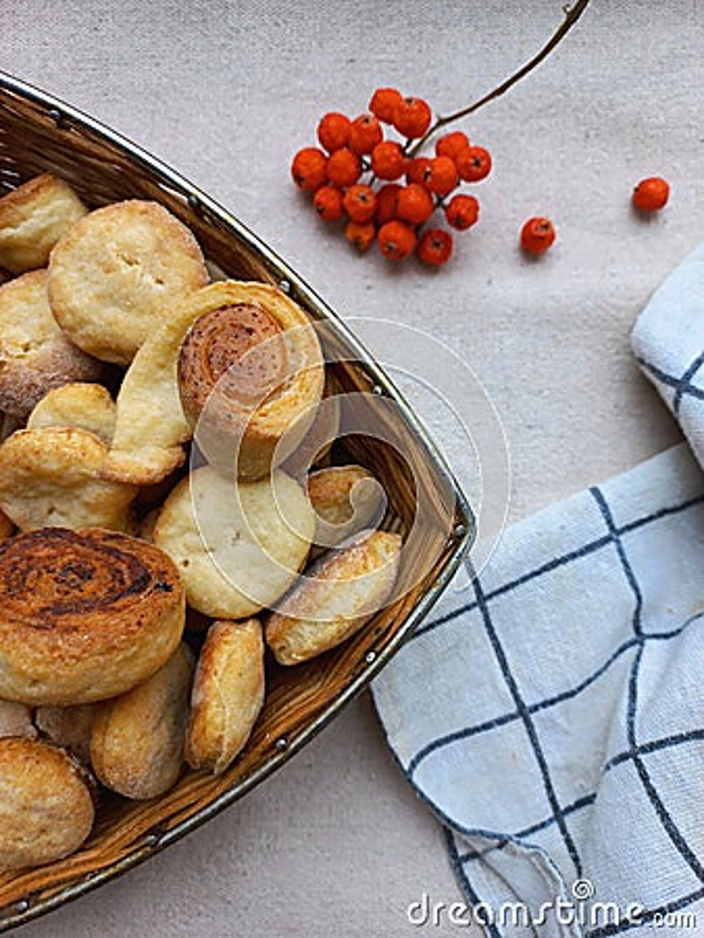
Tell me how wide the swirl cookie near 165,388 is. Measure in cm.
5.4 cm
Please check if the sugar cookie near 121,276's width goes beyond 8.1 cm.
no
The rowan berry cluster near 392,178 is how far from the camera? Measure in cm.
65.6 cm
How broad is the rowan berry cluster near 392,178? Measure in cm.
5.7 cm
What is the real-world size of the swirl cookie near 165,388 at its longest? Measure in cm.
7.6 cm
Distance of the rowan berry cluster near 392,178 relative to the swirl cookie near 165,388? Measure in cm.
14.5 cm
